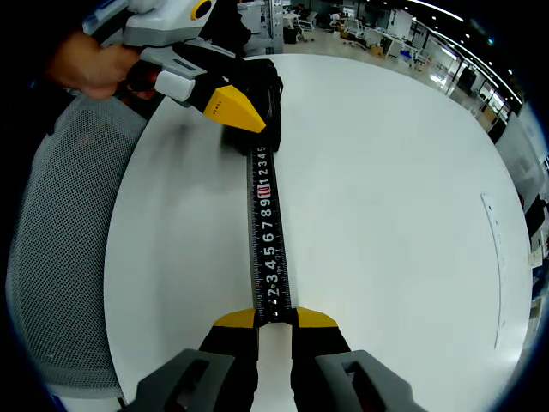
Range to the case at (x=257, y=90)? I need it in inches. 5.6 inches or so.
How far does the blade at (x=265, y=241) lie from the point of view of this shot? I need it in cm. I'd estimate 12.1 centimeters.
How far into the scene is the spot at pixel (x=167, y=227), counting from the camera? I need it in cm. I'd say 16.0 centimeters.
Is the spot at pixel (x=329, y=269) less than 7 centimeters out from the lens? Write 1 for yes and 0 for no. 0
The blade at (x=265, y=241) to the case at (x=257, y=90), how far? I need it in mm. Around 139 millimeters, point to point.
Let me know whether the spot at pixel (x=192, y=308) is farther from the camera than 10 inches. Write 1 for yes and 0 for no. 0
